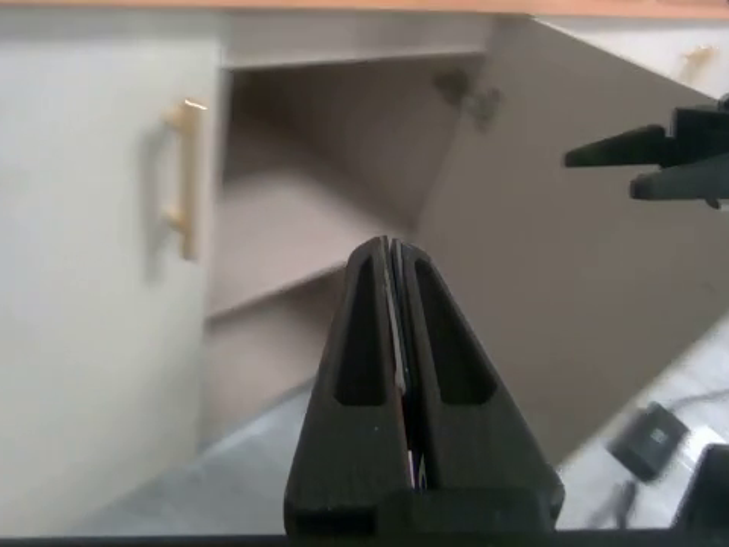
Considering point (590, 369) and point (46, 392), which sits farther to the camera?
point (590, 369)

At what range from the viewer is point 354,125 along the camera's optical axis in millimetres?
781

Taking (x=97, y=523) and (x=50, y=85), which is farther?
(x=97, y=523)

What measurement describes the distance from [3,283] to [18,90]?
0.137 metres

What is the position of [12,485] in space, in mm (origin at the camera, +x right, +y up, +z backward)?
(-341, -206, -467)

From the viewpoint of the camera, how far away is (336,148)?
82.8cm

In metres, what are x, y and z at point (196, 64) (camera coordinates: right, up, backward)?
(-0.114, 0.141, -0.333)

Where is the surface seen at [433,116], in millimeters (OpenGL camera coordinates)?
(93, 212, -675)

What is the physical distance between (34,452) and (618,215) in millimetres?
649

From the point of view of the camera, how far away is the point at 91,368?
0.444 meters

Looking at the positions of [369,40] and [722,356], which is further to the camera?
[722,356]

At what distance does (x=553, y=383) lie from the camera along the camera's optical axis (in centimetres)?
68.8

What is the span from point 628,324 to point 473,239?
8.72 inches

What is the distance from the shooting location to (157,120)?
0.338 metres

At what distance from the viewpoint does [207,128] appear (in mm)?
371

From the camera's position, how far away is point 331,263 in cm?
66.2

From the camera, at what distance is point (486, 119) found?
624 millimetres

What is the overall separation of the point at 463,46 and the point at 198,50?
0.329m

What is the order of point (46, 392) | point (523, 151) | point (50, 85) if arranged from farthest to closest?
point (523, 151)
point (46, 392)
point (50, 85)

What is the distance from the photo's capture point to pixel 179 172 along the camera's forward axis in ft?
1.245

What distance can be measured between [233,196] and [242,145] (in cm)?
14.3

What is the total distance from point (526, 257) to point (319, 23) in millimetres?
403

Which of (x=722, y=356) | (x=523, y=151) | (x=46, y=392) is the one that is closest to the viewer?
(x=46, y=392)
